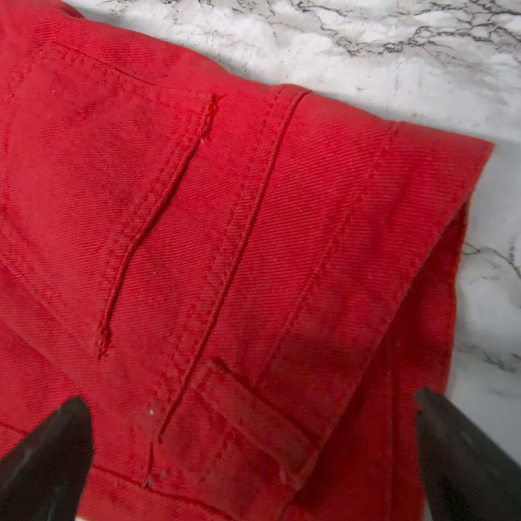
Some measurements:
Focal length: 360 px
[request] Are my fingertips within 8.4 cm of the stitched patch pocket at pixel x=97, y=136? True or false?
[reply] false
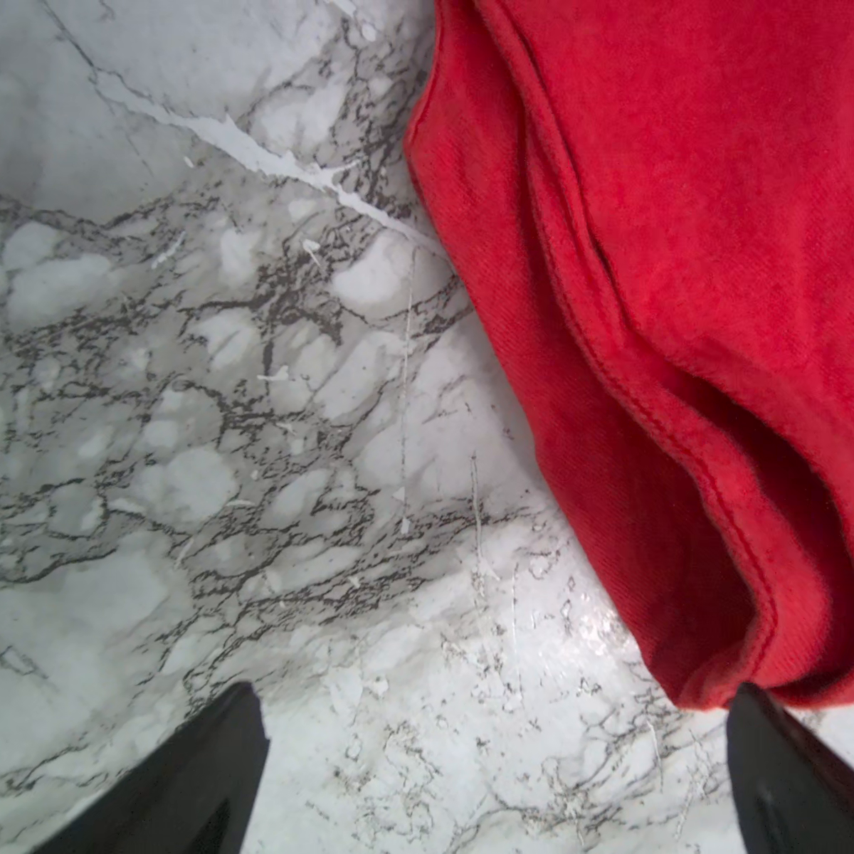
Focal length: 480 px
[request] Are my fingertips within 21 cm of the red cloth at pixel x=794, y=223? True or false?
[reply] true
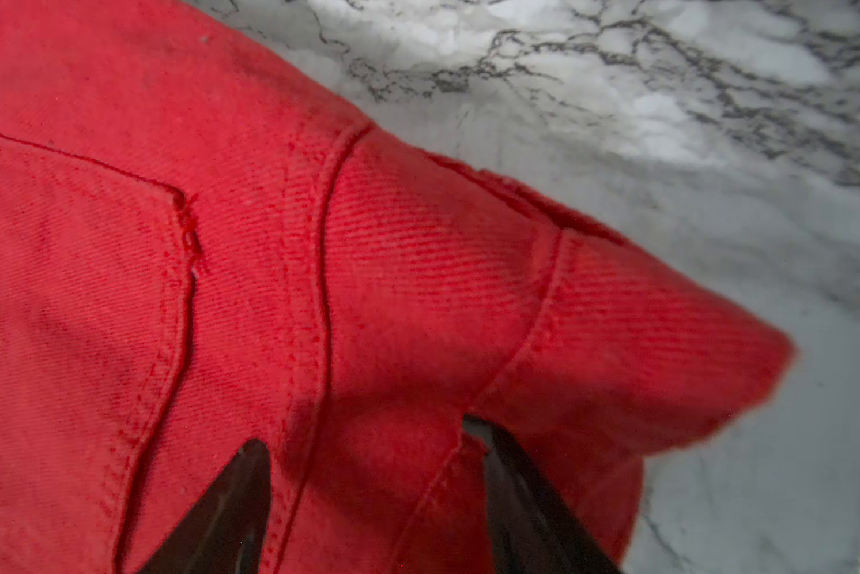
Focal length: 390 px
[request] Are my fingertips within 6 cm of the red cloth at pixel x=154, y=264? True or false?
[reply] false
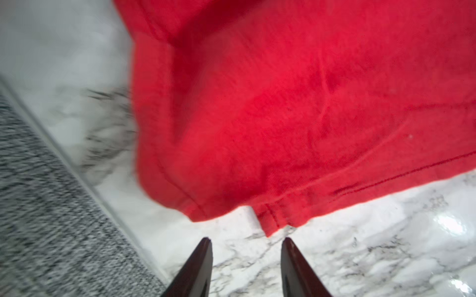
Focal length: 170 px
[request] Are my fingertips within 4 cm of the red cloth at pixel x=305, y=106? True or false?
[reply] false
